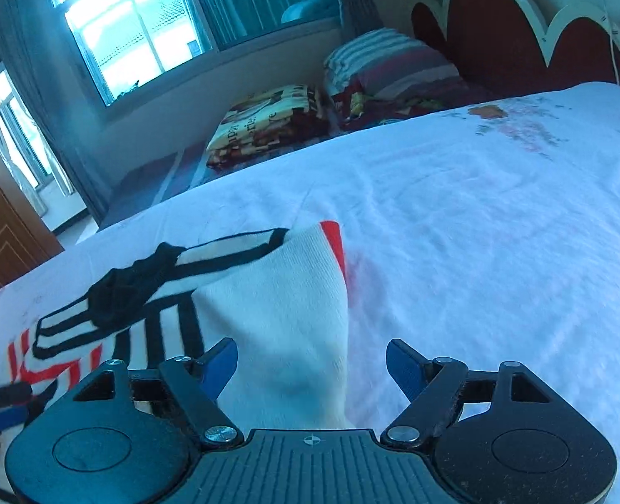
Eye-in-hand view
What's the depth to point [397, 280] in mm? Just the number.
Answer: 226
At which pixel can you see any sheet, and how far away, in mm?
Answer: [499, 230], 224 mm
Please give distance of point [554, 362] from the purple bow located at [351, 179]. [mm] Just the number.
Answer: Not in view.
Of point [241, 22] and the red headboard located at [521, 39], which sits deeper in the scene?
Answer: point [241, 22]
